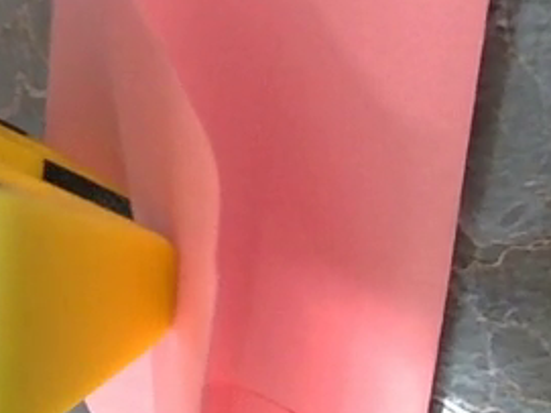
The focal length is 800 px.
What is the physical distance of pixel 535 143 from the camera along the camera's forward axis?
0.358 feet

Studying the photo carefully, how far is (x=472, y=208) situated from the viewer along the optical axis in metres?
0.115

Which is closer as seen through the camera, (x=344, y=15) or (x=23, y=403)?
(x=23, y=403)

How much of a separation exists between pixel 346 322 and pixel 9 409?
57mm

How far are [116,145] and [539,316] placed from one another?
0.083 metres

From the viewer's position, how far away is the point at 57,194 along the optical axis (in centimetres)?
10.8

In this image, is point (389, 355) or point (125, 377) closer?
point (389, 355)

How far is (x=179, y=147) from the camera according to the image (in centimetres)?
14.2

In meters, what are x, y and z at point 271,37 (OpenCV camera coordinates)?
(-0.001, -0.027, 0.130)

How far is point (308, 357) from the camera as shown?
13.4cm

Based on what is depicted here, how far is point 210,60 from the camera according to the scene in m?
0.138

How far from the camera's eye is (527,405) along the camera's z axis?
0.114 meters

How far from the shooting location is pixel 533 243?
0.111 m

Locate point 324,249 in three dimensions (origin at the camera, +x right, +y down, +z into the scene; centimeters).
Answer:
(0.7, 0.7, 13.0)

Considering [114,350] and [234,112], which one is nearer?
[114,350]

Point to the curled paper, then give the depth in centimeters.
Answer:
[348, 119], 12.4 centimeters
